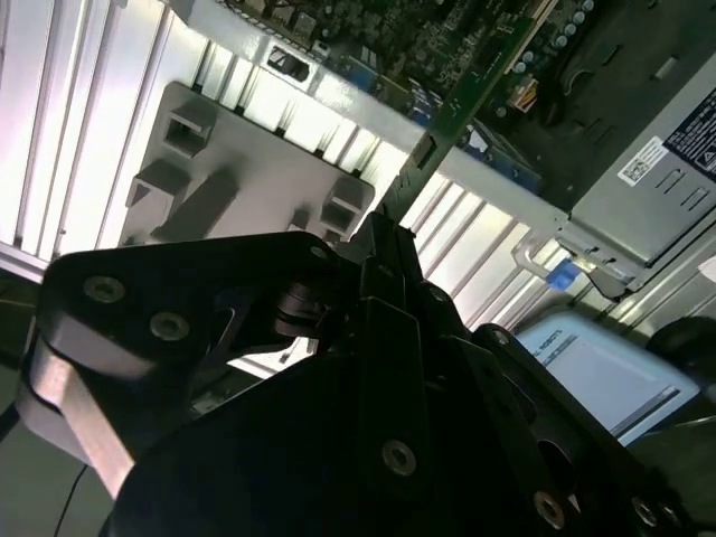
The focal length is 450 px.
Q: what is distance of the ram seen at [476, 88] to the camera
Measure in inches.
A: 6.3 inches
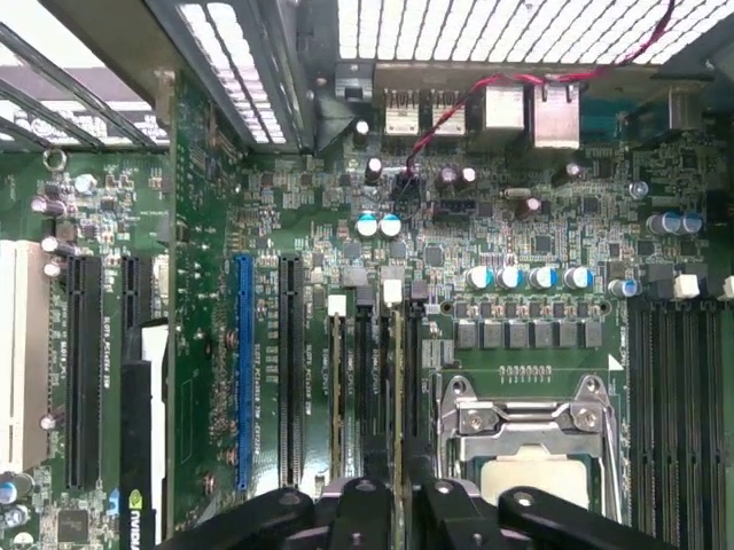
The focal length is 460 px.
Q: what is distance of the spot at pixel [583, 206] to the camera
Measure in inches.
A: 7.5 inches
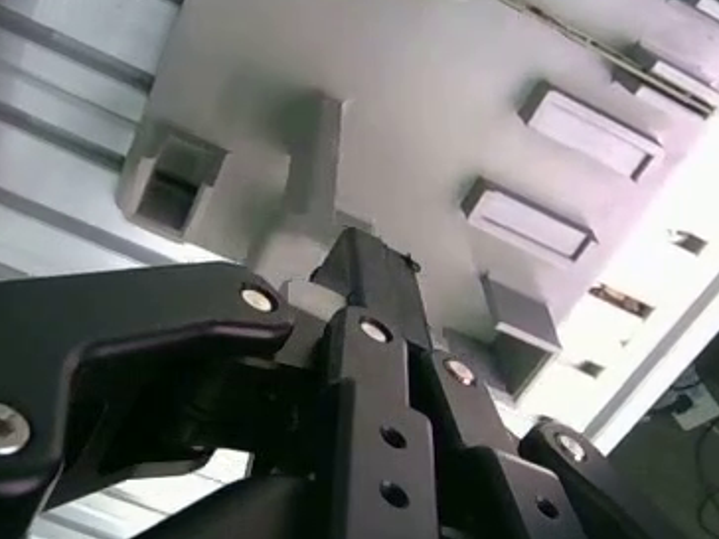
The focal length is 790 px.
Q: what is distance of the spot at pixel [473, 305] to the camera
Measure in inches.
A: 14.9 inches
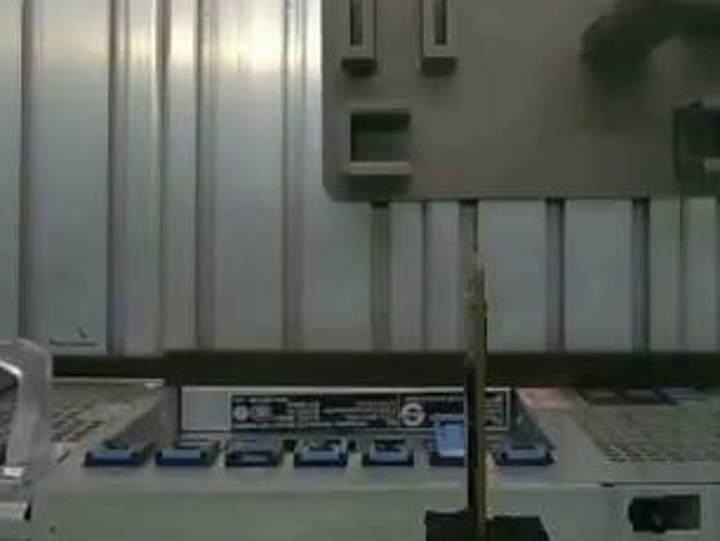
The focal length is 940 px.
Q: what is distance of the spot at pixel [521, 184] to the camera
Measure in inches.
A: 16.3 inches
